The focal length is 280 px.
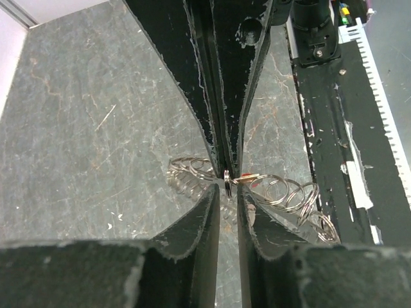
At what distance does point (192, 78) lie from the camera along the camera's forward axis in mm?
103

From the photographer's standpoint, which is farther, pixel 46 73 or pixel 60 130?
pixel 46 73

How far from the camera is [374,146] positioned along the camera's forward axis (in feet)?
1.261

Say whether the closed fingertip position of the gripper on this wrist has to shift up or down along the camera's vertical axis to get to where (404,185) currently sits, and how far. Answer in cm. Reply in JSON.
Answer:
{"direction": "down", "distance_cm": 2.4}

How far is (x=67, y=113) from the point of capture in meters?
0.650

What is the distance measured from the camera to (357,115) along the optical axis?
410 mm

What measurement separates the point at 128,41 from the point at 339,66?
47.7 centimetres

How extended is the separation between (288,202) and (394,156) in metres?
0.164

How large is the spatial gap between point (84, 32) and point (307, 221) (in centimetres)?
71.5

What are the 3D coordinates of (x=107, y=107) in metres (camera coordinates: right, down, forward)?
(-0.208, -0.101, 0.613)

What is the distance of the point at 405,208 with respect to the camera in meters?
0.341

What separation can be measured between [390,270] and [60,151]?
66.6 centimetres

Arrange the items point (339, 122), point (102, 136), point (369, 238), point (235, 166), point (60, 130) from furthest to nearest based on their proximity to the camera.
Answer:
point (60, 130), point (102, 136), point (339, 122), point (369, 238), point (235, 166)

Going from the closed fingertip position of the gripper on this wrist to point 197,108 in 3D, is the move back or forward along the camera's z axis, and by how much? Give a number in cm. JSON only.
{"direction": "back", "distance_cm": 3.7}

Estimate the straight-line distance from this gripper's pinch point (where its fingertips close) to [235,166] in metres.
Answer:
0.019

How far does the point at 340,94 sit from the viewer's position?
0.432m

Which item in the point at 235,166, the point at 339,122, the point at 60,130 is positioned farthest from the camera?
the point at 60,130

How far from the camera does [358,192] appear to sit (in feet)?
1.216

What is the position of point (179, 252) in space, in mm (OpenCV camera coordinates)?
(-6, 24, 70)

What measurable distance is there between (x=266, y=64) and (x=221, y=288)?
15.29 inches

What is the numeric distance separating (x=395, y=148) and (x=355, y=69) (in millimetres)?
148

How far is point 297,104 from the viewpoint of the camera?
0.456 m

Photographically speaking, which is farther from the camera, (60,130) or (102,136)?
(60,130)

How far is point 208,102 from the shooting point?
11.0cm

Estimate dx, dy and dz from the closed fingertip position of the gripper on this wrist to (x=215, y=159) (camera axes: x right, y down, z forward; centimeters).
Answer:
(-0.7, -1.7, -1.7)

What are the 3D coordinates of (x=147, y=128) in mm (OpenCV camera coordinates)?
(-111, -51, 552)

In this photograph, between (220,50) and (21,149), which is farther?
(21,149)
